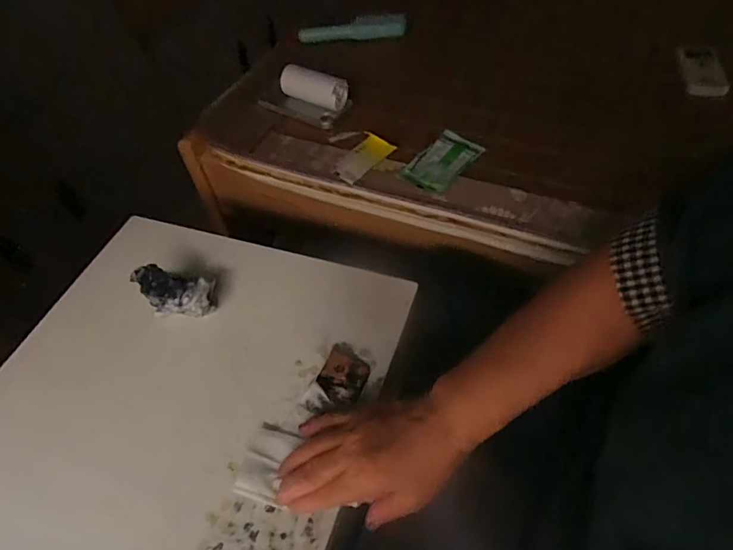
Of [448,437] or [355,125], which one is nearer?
[448,437]

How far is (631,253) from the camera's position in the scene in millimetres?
317

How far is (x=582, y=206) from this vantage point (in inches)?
22.23

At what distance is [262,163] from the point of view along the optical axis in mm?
672

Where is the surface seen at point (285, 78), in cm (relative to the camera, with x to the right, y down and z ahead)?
(-12.1, -29.3, 71.0)

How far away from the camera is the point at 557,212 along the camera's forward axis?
1.868ft

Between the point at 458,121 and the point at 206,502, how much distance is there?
1.936 feet

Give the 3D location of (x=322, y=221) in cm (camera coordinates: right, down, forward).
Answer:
(-7.0, -8.5, 74.9)

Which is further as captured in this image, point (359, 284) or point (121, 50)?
point (121, 50)

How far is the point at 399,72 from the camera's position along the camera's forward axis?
702 mm

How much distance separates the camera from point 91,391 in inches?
20.47

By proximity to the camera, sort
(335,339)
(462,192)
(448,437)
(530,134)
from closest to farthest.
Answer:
(448,437)
(335,339)
(462,192)
(530,134)

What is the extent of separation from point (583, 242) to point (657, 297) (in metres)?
0.256

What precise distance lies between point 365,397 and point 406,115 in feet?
1.526

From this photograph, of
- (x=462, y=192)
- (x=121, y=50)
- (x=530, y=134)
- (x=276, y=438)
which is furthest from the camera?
(x=121, y=50)

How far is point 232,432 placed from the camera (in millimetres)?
449

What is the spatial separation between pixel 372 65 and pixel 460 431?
0.553 meters

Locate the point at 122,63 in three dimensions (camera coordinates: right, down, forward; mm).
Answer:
(-447, -387, 872)

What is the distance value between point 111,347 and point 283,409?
0.811 feet

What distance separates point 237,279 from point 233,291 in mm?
16

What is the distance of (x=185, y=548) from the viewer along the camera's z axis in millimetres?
384

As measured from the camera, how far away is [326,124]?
2.324 feet
